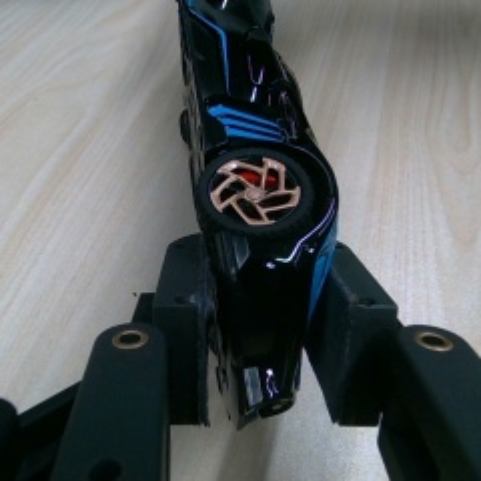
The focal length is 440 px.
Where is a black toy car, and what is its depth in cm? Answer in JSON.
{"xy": [261, 175], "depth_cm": 7.6}
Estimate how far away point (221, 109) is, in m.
0.09
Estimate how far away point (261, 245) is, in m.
0.07
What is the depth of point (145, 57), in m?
0.21
